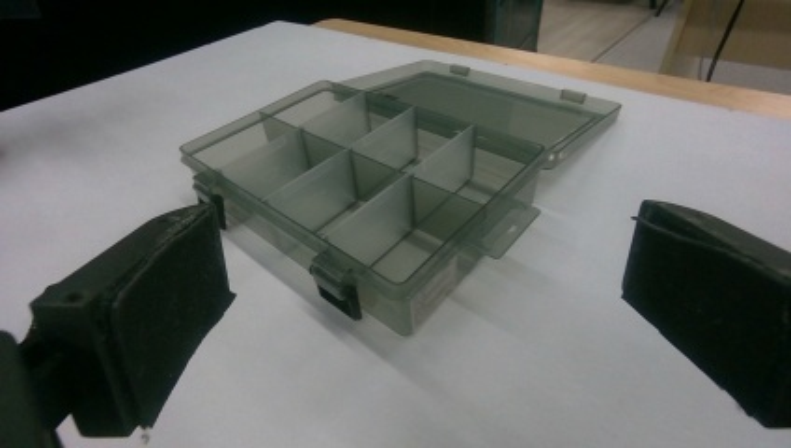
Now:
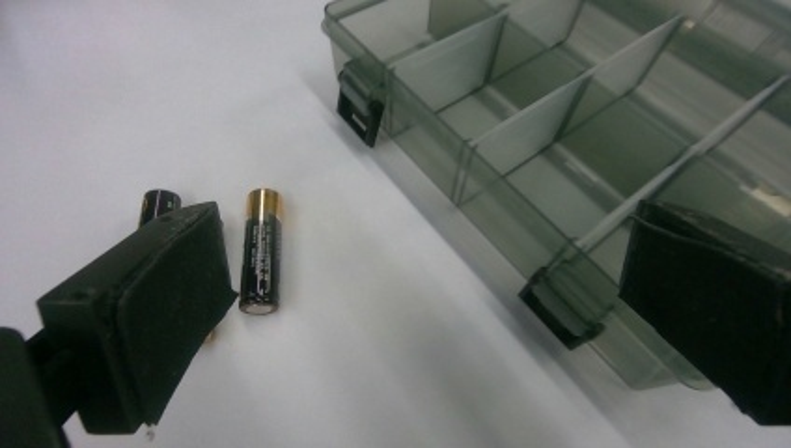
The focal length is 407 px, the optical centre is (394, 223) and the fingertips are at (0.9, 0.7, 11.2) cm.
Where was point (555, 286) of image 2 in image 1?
[317, 269]
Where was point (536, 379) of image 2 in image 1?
[335, 348]
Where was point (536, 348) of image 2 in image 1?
[337, 329]
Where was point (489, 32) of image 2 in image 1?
[294, 141]
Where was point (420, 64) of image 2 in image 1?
[244, 167]
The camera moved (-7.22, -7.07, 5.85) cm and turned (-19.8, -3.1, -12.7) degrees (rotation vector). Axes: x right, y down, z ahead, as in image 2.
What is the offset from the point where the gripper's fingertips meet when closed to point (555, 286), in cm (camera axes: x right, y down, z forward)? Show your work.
In image 1: (317, 269)
Lens distortion: small
With the camera's turn undone = (317, 269) rotated by (19.8, 3.1, 12.7) degrees = (345, 112)
Disparity in x = 345 - 555 = -210 px
Pixels from centre = 345 - 394 = -49 px
Depth = (focal length * move right - pixels from centre * move ahead) / disparity = (407 * (-7.22) - (-49) * 5.85) / (-210) = (-2938.54 - (-286.65)) / (-210) = -2651.89 / (-210) = 12.6 cm
Right of the camera = (x - centre x) * depth / focal length = (555 - 394) * 12.6 / 407 = 5.0 cm
Down from the camera = (y - centre y) * depth / focal length = (286 - 223) * 12.6 / 407 = 2.0 cm
From the fingertips = (right, down, depth) - fingertips = (5.0, 2.0, 12.6) - (0.9, 0.7, 11.2) = (4.1, 1.3, 1.4) cm
Between the fingers? maybe
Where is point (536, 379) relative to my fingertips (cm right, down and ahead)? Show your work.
In image 1: (335, 348)
Lens distortion: small
With the camera's turn undone = (335, 348) rotated by (19.8, 3.1, 12.7) degrees = (350, 192)
Disparity in y = 192 - 379 = -187 px
Pixels from centre = 192 - 223 = -31 px
Depth = (focal length * move down - pixels from centre * move ahead) / disparity = (407 * (-7.07) - (-31) * 5.85) / (-187) = (-2877.49 - (-181.35)) / (-187) = -2696.14 / (-187) = 14.4 cm
Right of the camera = (x - centre x) * depth / focal length = (536 - 394) * 14.4 / 407 = 5.0 cm
Down from the camera = (y - centre y) * depth / focal length = (379 - 223) * 14.4 / 407 = 5.5 cm
From the fingertips = (right, down, depth) - fingertips = (5.0, 5.5, 14.4) - (0.9, 0.7, 11.2) = (4.1, 4.8, 3.2) cm
Between the fingers? no
